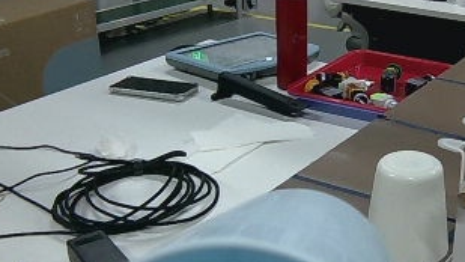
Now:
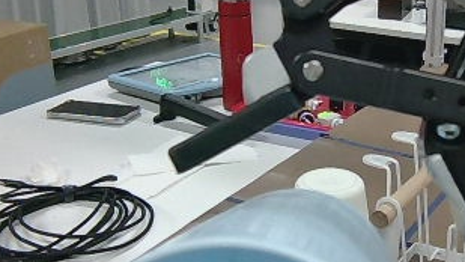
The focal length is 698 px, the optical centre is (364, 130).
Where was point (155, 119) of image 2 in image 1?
[213, 97]
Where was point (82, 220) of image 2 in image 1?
[153, 193]
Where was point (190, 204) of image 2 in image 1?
[253, 180]
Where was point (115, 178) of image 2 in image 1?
[182, 153]
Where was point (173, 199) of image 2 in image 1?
[236, 175]
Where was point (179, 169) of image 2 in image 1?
moved
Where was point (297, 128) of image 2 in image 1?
[352, 109]
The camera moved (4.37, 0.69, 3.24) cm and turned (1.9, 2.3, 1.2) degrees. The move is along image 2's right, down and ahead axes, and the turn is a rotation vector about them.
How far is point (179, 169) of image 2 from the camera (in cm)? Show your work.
Same point in image 1: it moved, so can't triangulate
Depth by eye ≈ 18.4 cm
